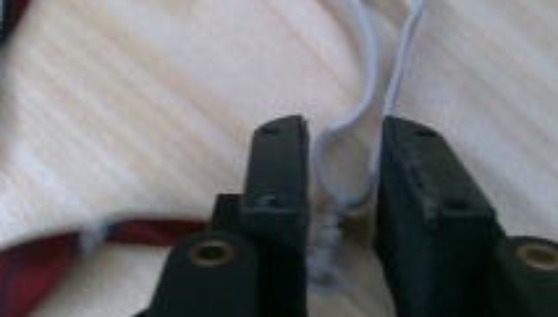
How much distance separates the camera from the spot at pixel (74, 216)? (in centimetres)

12.0 cm

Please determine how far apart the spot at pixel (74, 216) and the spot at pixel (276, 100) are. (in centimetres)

4.8 cm

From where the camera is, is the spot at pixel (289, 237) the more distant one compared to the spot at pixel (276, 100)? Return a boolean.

false

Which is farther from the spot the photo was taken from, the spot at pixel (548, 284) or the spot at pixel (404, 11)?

the spot at pixel (404, 11)

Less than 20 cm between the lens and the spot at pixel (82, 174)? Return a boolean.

true

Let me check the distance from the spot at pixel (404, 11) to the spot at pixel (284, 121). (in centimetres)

3.9 cm

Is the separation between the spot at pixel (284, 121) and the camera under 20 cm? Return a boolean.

true

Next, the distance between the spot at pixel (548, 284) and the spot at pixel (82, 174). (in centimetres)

9.2 cm

